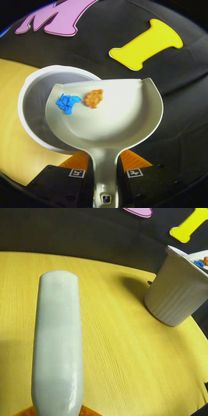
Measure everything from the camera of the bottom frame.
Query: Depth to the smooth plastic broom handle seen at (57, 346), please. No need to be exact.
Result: 11 cm
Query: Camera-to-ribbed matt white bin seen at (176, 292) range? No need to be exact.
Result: 50 cm
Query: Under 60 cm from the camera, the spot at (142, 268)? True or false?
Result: False
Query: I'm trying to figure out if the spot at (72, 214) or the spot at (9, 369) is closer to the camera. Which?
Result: The spot at (9, 369)
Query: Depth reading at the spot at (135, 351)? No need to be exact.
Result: 41 cm
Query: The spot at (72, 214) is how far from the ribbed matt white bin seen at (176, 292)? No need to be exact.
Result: 43 cm
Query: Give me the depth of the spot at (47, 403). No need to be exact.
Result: 9 cm
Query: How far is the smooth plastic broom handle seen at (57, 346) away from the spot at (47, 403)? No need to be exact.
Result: 4 cm
